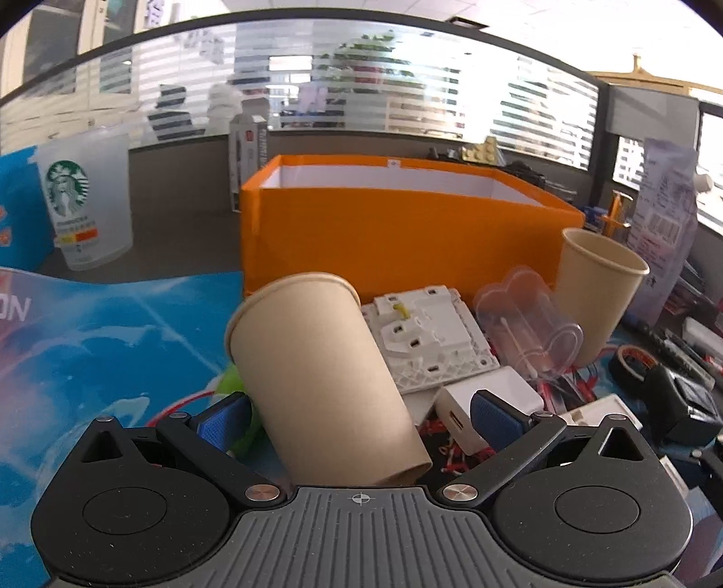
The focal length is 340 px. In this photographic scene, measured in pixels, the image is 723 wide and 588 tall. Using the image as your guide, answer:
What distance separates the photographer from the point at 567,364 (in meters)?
0.202

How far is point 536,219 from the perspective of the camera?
0.773 feet

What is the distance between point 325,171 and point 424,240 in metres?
0.205

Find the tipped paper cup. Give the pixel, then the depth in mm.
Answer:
(316, 376), 107 mm

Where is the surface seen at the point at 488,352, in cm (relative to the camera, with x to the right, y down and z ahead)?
(8.1, 2.6, 20.7)

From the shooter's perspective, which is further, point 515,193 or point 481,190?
point 481,190

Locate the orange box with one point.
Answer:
(397,231)

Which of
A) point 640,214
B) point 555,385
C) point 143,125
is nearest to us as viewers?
point 555,385

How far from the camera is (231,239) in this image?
408mm

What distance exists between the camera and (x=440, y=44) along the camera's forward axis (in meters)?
0.415

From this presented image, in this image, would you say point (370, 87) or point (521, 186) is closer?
point (521, 186)

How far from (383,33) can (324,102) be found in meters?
0.156

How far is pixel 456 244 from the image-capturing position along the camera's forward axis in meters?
0.242

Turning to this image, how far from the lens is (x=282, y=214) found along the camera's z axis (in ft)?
0.730

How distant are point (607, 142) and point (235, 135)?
722 millimetres

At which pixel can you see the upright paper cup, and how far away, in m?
[596, 290], 0.190 m

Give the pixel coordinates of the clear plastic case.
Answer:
(528,334)

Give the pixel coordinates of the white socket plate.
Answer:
[429,343]

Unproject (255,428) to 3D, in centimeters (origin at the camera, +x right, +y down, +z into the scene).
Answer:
(-5.5, 6.0, 16.1)

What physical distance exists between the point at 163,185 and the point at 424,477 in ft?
1.873

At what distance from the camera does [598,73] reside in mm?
2836

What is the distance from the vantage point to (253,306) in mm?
132
